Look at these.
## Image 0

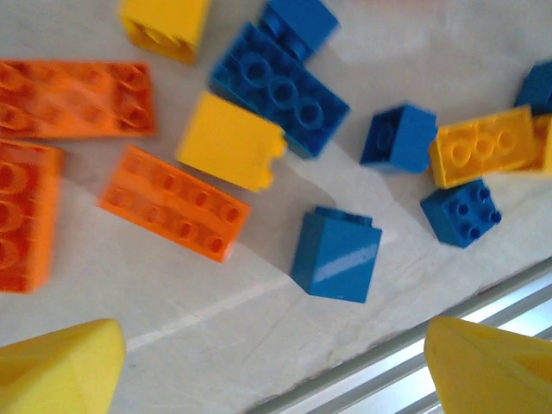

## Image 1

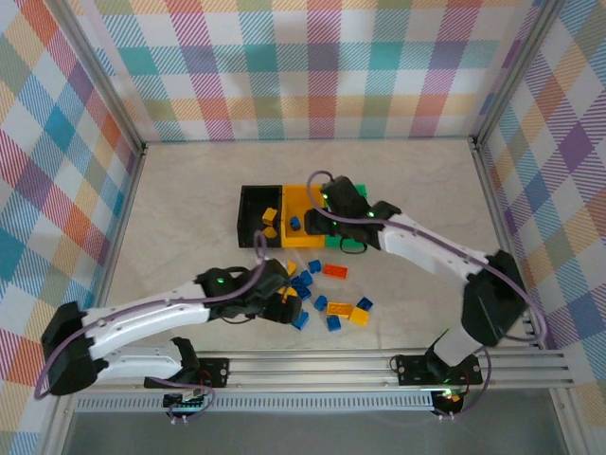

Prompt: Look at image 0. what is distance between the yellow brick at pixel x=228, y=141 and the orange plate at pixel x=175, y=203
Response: approx. 1.5 inches

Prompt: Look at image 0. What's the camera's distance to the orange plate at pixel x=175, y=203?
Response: approx. 6.1 inches

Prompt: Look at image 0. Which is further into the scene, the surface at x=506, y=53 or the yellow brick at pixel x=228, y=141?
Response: the surface at x=506, y=53

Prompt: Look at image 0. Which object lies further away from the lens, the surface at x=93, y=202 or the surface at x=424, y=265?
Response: the surface at x=424, y=265

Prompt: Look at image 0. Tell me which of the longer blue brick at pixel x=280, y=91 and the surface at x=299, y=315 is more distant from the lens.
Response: the surface at x=299, y=315

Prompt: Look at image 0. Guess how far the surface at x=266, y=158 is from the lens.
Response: approx. 6.0 inches

